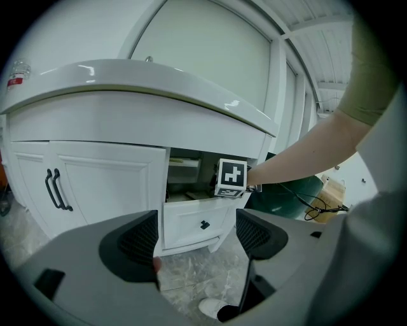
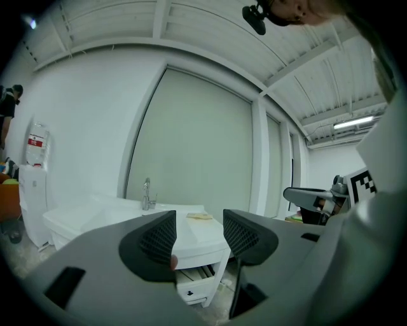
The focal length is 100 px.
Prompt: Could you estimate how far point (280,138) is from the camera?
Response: approximately 182.6cm

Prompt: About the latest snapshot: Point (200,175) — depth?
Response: approximately 104.6cm

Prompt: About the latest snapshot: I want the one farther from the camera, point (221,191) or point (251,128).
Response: point (251,128)

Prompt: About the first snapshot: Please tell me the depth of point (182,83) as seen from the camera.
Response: approximately 12.9cm

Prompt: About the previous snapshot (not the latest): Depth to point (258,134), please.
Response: approximately 25.4cm

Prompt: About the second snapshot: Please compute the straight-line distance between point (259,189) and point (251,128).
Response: approximately 99.5cm

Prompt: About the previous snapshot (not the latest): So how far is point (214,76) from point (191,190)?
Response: approximately 97.0cm

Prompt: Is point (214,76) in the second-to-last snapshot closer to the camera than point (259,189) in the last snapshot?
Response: yes

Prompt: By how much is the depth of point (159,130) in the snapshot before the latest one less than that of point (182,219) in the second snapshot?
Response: 49.2cm

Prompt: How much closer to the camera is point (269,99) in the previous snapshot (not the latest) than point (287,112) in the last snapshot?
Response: 63.8cm

